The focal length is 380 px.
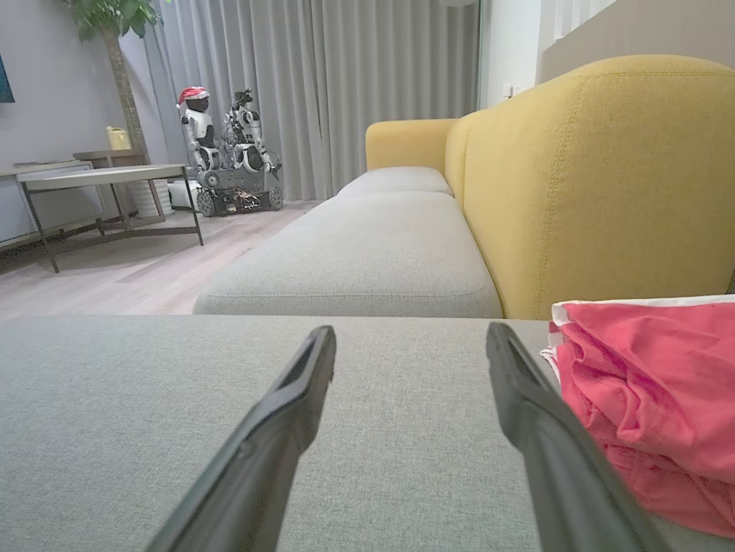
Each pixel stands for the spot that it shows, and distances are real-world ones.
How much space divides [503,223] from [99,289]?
180.0 centimetres

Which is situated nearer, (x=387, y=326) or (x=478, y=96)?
(x=387, y=326)

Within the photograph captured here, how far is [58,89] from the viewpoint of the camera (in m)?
2.751

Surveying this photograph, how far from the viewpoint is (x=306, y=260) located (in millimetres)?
747

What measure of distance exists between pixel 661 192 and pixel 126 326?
0.709m

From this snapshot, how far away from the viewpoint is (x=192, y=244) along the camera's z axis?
2447 mm

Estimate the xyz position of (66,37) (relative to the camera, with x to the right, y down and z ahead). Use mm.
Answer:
(-2067, -1638, 2827)

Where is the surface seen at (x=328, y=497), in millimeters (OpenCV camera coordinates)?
(-23, 133, 220)

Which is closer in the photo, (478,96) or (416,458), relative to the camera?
(416,458)

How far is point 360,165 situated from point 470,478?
12.359ft

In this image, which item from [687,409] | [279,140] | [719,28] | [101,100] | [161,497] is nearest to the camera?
[687,409]

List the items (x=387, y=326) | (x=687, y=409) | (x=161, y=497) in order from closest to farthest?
(x=687, y=409)
(x=161, y=497)
(x=387, y=326)

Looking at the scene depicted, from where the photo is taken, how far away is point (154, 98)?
361.6 centimetres

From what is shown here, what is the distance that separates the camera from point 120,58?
3128 millimetres

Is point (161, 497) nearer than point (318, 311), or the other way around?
point (161, 497)

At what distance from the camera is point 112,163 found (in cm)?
279.8

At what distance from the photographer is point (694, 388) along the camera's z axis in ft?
0.641

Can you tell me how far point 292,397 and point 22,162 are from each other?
10.693 feet

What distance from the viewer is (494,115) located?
0.988 m

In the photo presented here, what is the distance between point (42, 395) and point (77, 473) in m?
0.135

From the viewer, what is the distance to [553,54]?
144.9 cm

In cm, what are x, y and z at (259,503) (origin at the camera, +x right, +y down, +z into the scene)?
(-1.8, 3.8, 6.3)

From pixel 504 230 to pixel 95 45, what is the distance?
12.017ft
